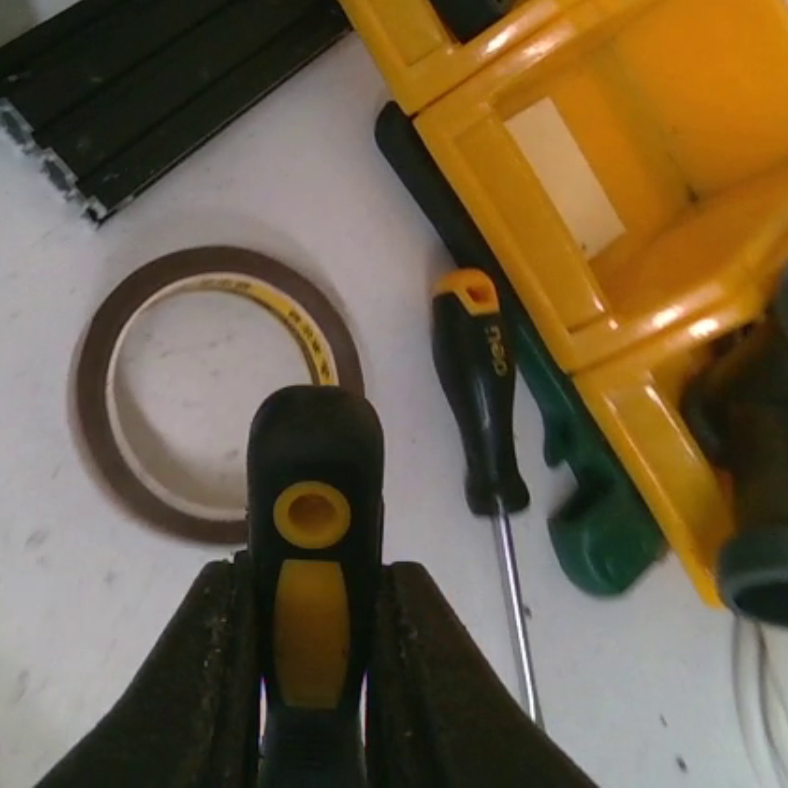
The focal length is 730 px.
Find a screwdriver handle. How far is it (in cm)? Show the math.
Location: (313, 528)
Endpoints: (255, 586), (377, 586)
Apparent size = 377 - 255 = 122 px
Physical size ≈ 1.4 cm
Distance = focal length * physical size / apparent size = 730 * 1.4 / 122 = 8.4 cm
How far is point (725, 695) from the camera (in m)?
0.335
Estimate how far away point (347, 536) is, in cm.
8.4
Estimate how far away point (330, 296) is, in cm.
28.3
